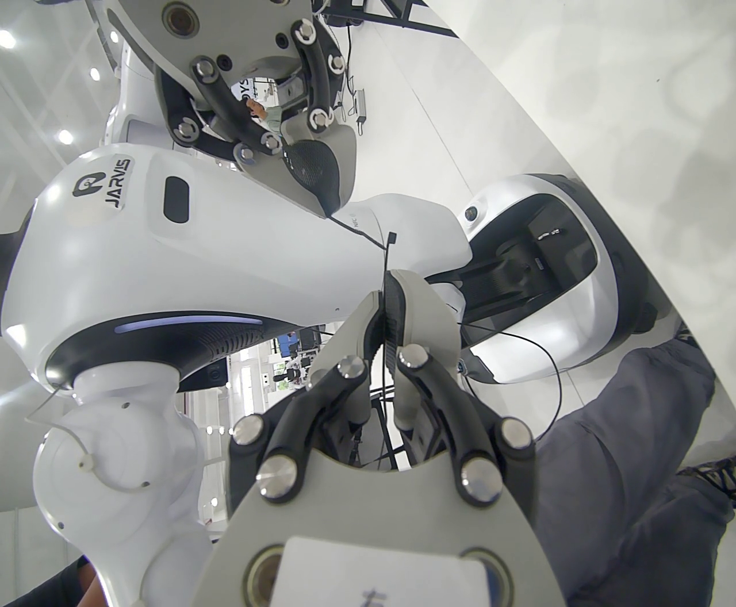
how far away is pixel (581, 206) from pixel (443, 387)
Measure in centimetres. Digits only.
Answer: 80
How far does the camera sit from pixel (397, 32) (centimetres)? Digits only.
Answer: 183
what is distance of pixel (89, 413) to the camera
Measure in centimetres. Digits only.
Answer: 22
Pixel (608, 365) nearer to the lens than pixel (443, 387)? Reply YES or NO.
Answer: NO
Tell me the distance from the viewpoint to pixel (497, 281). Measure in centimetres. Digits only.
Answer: 89
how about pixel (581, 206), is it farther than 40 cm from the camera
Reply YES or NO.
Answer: YES
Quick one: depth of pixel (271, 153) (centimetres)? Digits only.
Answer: 12
